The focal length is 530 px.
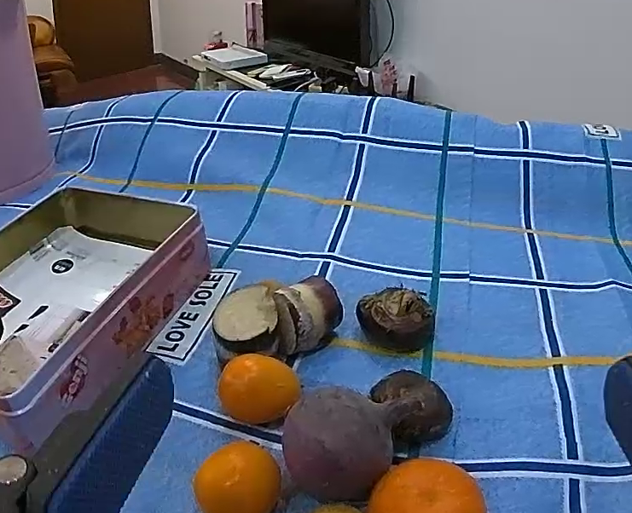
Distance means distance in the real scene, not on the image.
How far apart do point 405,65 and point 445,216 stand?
1.58 meters

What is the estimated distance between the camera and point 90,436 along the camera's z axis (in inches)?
3.28

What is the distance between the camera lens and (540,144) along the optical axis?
1.435ft

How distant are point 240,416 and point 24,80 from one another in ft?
1.45

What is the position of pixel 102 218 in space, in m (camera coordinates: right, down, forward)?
(-0.179, -0.028, 0.413)

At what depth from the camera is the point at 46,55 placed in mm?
3172

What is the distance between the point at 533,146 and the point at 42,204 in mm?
430

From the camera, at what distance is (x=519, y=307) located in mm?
325

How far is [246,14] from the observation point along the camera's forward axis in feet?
8.24

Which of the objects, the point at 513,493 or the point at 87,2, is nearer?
the point at 513,493

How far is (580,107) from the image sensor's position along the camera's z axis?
1298 mm

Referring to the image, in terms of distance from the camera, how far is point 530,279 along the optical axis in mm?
352

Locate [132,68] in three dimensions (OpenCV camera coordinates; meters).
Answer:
(-1.665, -1.607, 4.230)

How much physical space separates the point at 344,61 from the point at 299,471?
1.93 meters

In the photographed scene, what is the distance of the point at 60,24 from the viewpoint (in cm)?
369.0

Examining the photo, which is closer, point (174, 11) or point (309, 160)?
point (309, 160)

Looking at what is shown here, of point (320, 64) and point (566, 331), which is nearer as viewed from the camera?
point (566, 331)

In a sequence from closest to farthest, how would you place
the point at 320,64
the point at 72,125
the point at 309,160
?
the point at 309,160 < the point at 72,125 < the point at 320,64

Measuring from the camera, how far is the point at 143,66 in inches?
168.89

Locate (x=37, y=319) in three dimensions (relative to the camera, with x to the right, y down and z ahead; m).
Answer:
(-0.199, 0.048, 0.336)

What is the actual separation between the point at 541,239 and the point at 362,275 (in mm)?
154

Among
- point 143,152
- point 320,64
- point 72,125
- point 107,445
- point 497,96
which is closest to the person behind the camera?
point 107,445

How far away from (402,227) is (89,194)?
0.26m
